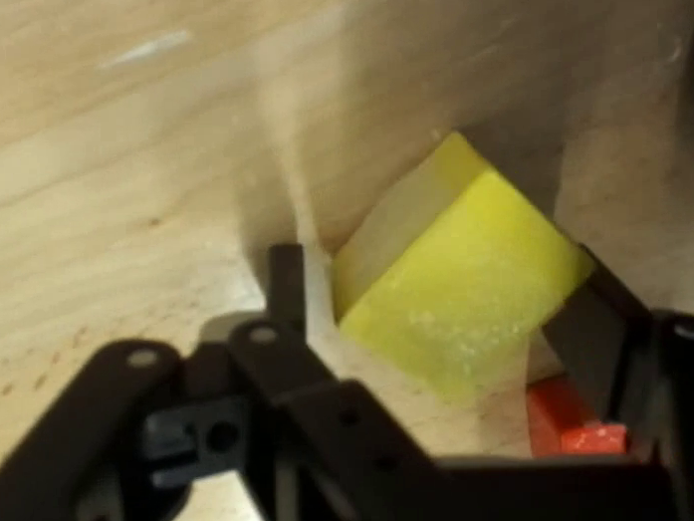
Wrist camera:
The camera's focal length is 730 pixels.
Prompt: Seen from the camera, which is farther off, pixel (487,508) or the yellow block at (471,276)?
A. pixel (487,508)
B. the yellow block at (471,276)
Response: B.

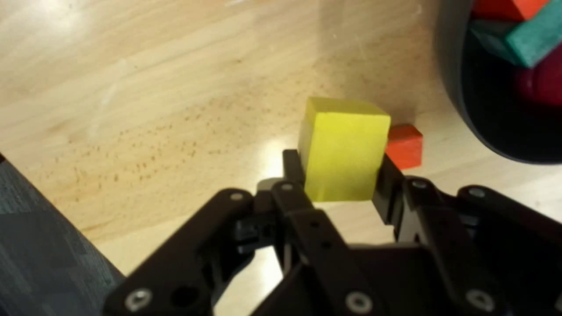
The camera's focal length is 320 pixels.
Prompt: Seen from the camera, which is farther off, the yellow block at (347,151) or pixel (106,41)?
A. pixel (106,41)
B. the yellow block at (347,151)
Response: A.

